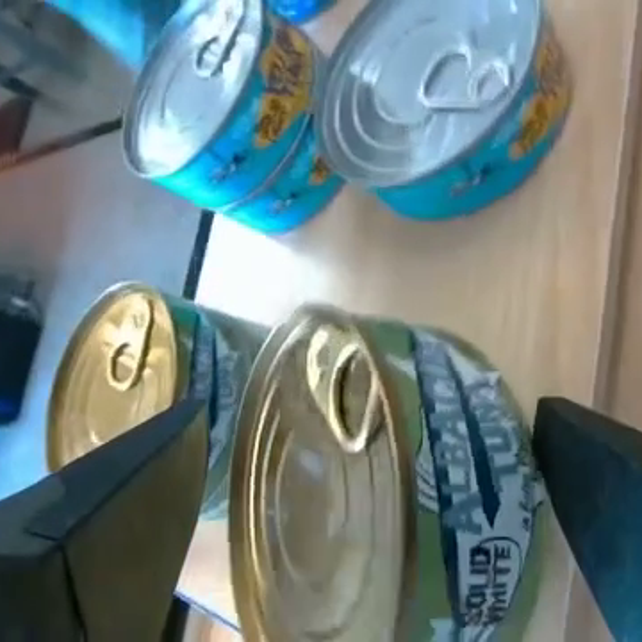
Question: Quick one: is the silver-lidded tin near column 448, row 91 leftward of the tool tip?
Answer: No

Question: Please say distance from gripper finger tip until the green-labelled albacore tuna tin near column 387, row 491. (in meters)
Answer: Around 0.021 meters

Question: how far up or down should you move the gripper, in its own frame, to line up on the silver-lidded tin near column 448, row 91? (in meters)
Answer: Up: 0.063 meters

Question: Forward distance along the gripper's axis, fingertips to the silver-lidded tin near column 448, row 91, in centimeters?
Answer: Around 10.2 centimeters

